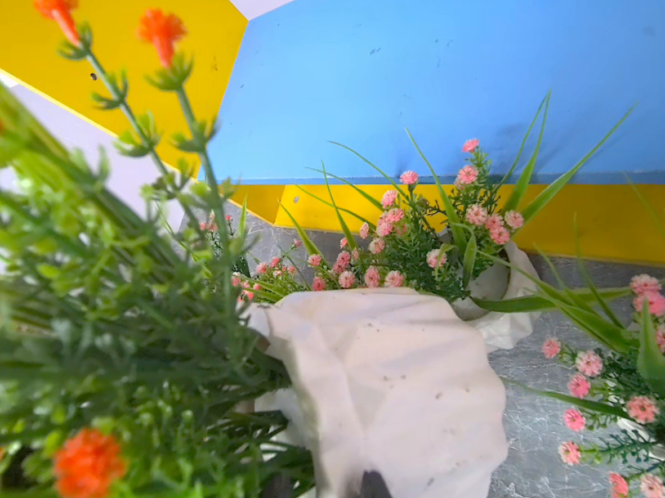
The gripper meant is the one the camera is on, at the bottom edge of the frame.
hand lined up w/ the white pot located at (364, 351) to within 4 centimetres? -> yes
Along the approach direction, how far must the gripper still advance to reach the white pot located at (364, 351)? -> around 2.5 centimetres
